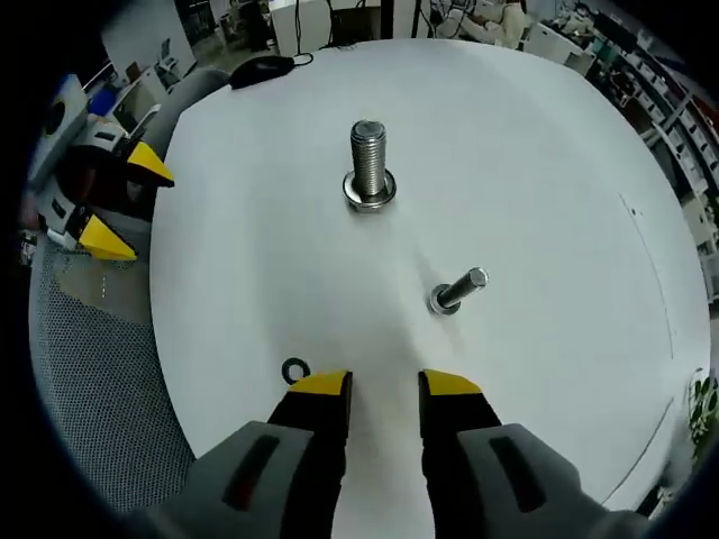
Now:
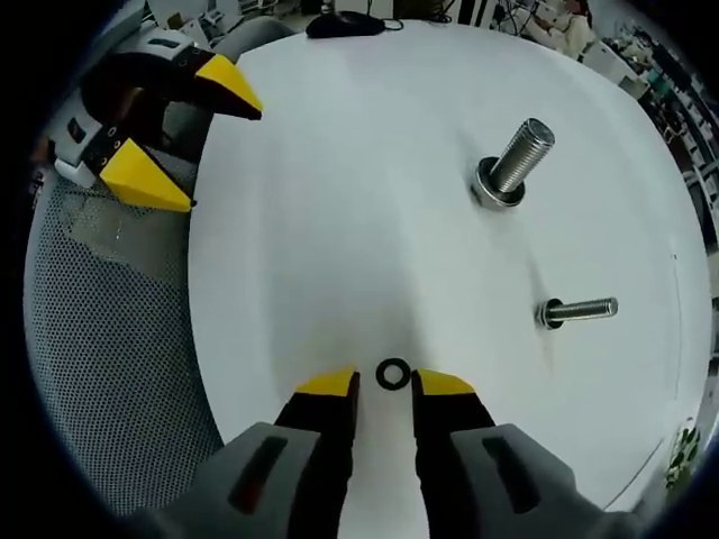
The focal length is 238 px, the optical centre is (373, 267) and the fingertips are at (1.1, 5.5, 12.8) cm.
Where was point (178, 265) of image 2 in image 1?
[145, 307]
